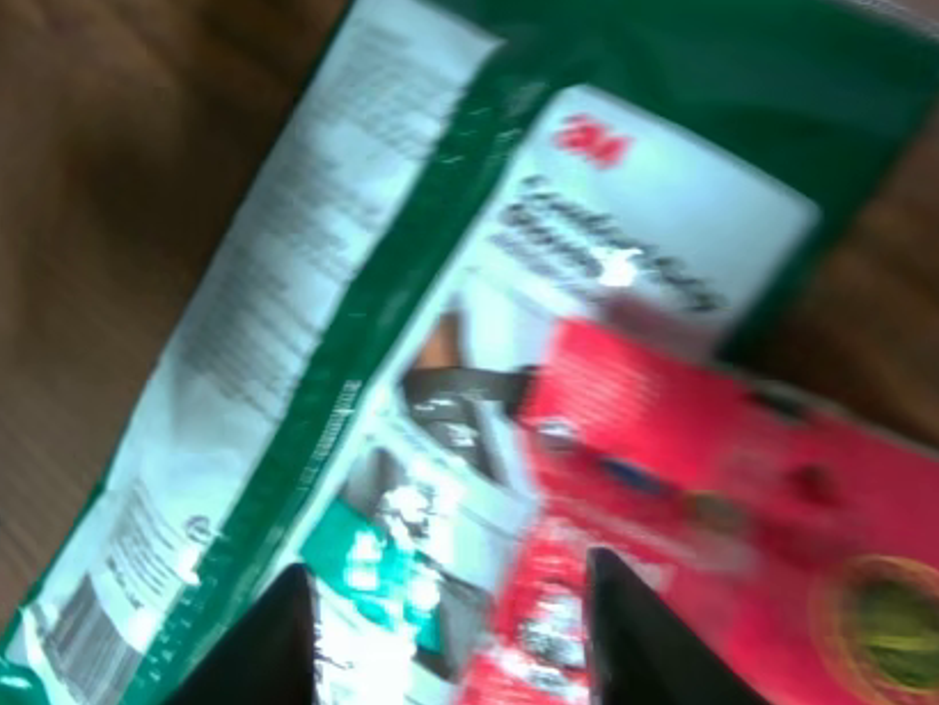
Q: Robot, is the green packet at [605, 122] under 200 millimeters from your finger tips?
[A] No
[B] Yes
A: [B]
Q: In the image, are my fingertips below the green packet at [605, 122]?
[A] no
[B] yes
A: [B]
